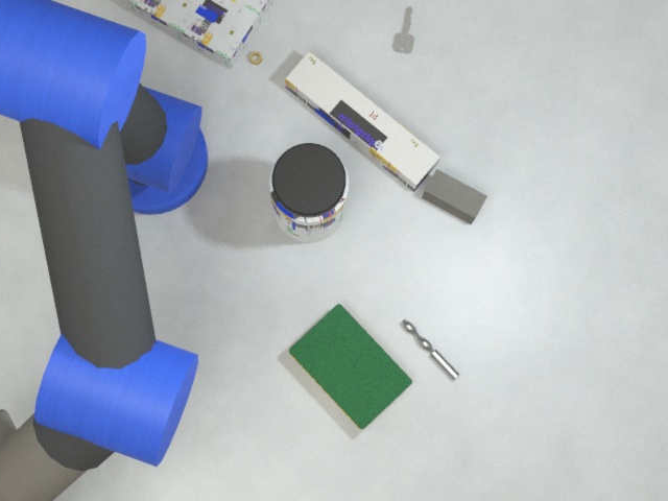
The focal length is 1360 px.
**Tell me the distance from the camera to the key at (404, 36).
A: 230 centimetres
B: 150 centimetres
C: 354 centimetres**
B

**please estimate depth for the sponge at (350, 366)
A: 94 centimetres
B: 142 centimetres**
B

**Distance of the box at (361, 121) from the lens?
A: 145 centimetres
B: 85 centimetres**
A

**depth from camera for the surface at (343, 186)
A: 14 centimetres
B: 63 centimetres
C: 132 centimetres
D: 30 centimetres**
C

